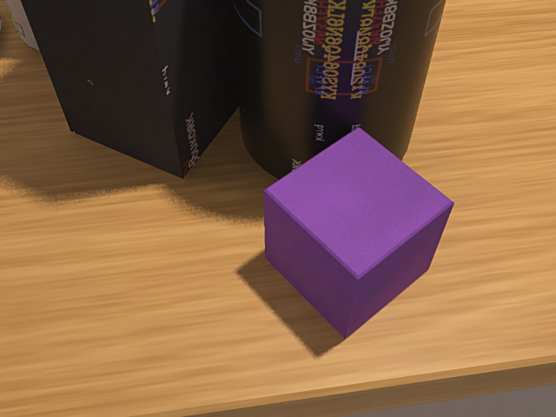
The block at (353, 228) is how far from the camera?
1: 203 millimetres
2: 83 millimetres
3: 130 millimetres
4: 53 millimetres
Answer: 1
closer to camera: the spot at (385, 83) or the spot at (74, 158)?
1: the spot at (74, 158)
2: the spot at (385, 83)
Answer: 2
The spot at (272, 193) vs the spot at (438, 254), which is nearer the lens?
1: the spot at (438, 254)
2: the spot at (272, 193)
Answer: 2
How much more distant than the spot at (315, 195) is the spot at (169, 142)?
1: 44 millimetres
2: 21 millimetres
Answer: 1
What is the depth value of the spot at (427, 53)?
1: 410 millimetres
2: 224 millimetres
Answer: 2
